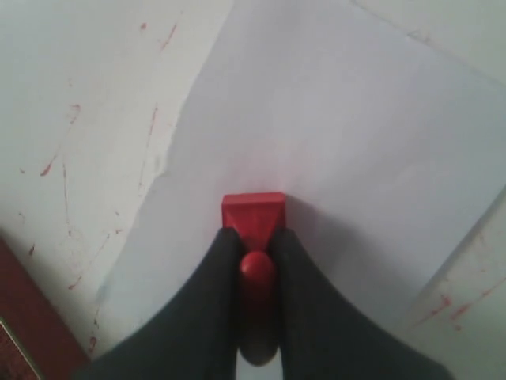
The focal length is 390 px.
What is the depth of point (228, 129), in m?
0.148
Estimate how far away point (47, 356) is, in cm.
17.2
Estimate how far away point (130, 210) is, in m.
0.166
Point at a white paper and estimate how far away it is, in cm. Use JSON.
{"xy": [332, 127], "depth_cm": 13.6}
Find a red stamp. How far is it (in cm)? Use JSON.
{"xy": [253, 218], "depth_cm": 11.7}
